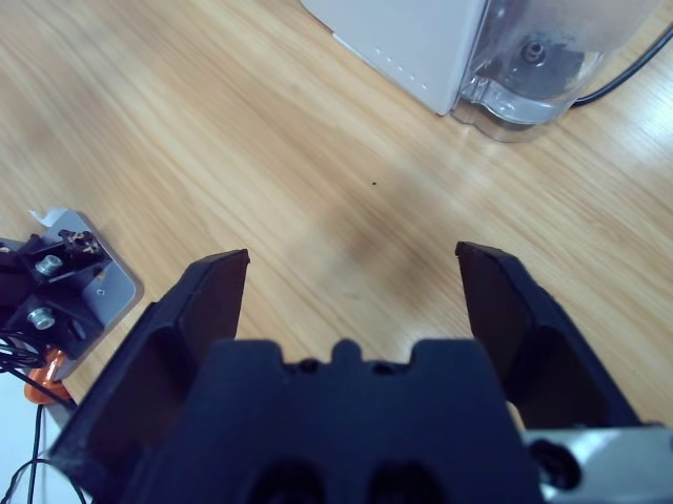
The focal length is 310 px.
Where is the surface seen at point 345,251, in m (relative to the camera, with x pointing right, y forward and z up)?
(0.000, 0.245, 0.012)

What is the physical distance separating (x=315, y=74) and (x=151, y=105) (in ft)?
0.512

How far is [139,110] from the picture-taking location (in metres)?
0.289

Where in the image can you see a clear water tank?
(531,63)

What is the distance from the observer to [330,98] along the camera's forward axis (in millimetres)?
265

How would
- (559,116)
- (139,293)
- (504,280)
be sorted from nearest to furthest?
(504,280), (559,116), (139,293)

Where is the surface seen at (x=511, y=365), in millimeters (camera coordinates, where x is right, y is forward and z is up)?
(43, 80, -26)

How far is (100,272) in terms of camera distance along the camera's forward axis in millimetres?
261

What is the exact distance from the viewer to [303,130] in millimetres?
264

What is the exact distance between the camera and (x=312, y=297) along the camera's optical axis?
0.797 feet

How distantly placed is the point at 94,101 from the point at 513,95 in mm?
369

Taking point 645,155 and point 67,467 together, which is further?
point 645,155

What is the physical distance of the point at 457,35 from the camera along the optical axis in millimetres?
176

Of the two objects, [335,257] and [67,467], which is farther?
[335,257]

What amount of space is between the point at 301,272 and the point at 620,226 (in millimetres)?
236

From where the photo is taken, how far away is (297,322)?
242mm

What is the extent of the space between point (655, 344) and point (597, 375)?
0.220 metres

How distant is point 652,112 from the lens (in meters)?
0.228
